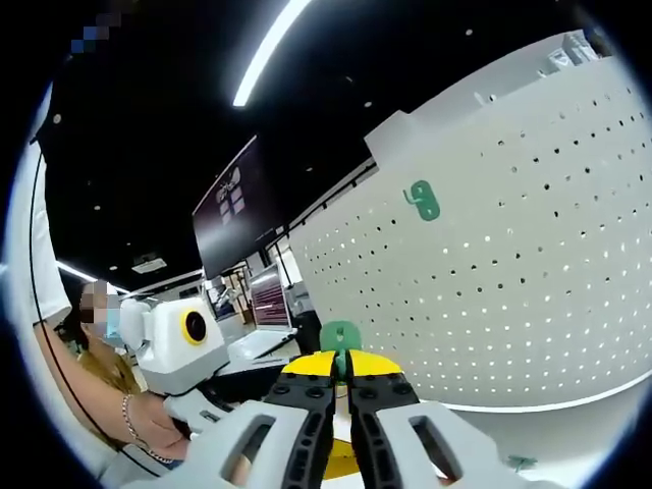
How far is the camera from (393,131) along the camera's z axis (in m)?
2.541

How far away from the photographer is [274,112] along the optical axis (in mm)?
2190

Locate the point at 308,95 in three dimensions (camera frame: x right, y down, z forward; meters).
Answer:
(-0.357, -1.851, 2.070)

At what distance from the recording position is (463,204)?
186 mm

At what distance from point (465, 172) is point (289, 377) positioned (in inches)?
8.54

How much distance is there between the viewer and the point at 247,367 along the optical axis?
0.490 ft

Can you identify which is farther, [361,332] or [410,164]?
[361,332]

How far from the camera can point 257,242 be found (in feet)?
2.175

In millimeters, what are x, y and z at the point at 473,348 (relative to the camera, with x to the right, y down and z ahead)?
(166, 121, 207)

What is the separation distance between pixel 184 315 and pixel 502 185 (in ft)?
0.931

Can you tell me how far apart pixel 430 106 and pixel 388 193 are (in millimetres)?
2862

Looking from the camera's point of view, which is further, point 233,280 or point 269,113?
point 233,280

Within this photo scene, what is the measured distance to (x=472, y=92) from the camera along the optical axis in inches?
65.55

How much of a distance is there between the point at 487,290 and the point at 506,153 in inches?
5.51

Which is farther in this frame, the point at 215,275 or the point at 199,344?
the point at 215,275

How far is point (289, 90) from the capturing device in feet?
6.308

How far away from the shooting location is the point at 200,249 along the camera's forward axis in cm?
89.2

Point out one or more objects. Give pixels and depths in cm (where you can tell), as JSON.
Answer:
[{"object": "white pegboard", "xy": [530, 255]}, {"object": "green hook", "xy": [338, 335], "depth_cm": 12.6}]
